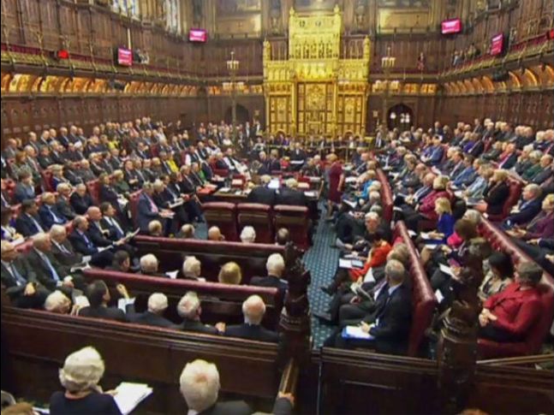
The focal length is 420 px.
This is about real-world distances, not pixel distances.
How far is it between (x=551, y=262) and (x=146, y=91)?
60.2 ft

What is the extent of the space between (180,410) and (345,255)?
393 cm

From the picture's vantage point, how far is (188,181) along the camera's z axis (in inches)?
393

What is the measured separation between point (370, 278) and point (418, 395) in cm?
244

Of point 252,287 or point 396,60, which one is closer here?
point 252,287

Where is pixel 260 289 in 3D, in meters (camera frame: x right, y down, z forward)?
(-0.16, 0.81, 4.14)

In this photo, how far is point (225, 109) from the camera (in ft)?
79.2

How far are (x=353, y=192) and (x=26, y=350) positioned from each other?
8581 millimetres

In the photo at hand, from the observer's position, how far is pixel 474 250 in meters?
2.62

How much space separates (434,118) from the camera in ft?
71.7

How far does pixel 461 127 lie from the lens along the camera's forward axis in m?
16.3

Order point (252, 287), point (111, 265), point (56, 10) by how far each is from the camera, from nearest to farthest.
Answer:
point (252, 287) → point (111, 265) → point (56, 10)

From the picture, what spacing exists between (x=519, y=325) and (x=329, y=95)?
1961cm

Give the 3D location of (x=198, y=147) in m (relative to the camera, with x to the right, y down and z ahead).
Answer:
(-2.74, -2.09, 14.72)

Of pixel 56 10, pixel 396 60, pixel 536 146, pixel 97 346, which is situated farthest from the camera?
pixel 396 60

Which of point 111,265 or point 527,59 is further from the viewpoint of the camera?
point 527,59

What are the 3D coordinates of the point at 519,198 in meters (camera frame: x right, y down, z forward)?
(4.37, -0.17, 7.62)

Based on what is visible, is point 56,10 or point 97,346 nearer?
point 97,346

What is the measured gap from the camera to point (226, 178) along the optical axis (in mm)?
11408

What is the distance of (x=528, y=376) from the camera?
256cm

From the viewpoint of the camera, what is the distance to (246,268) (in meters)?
5.62

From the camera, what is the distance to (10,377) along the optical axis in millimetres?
3516

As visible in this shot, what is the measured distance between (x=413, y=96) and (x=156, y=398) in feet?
70.7
